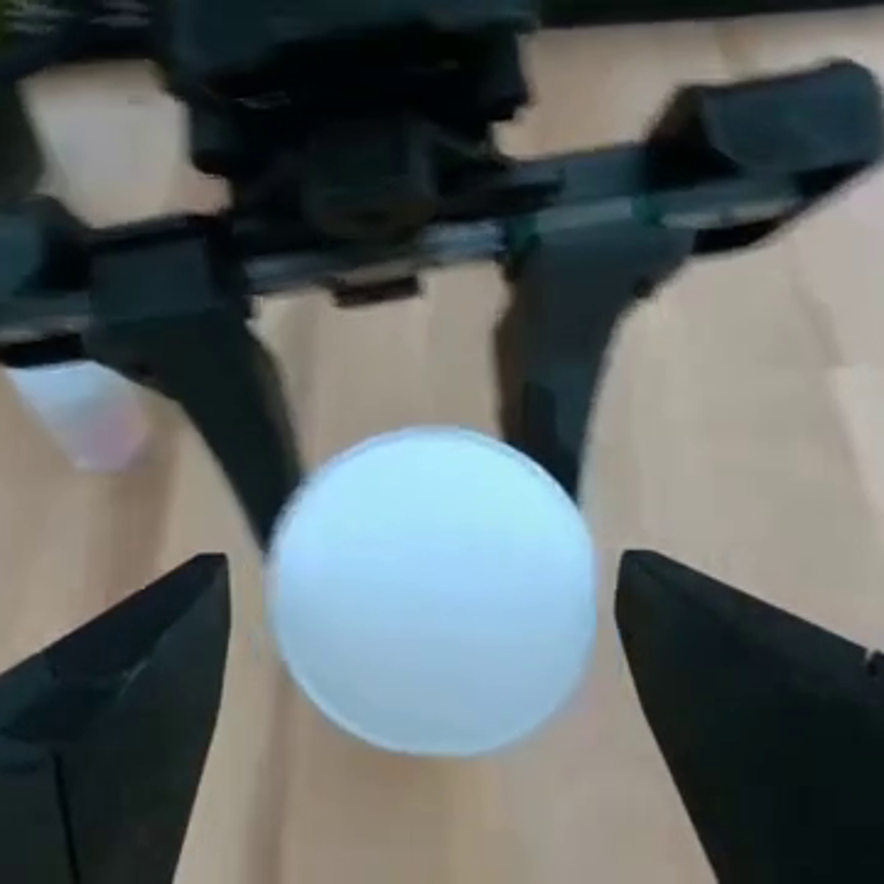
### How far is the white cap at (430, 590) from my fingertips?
0.2 centimeters

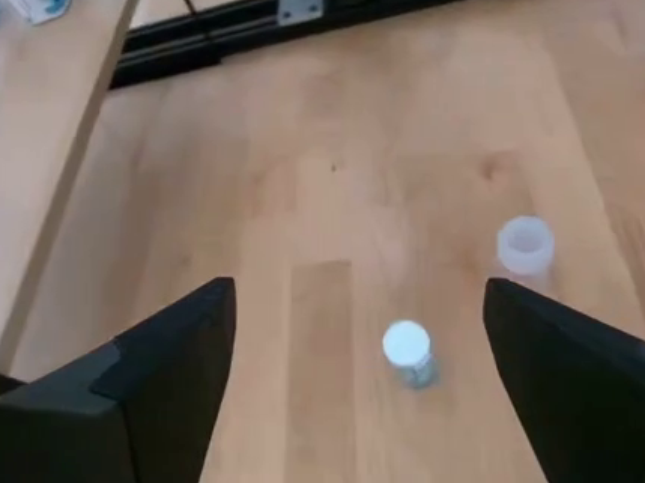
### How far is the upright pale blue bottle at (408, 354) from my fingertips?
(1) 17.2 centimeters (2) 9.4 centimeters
(1)

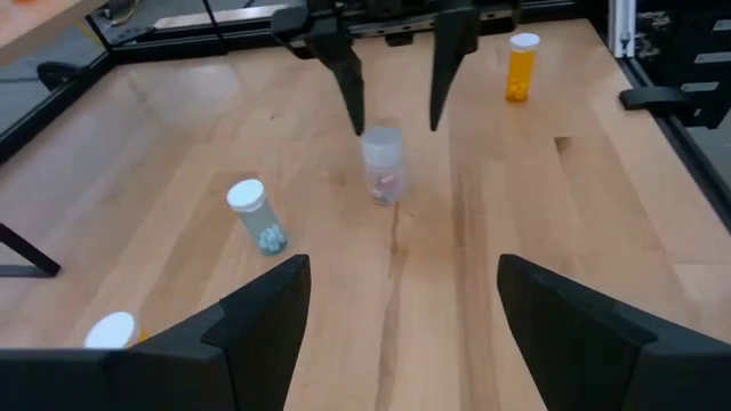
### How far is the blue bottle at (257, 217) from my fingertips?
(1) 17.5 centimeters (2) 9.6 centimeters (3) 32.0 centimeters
(1)

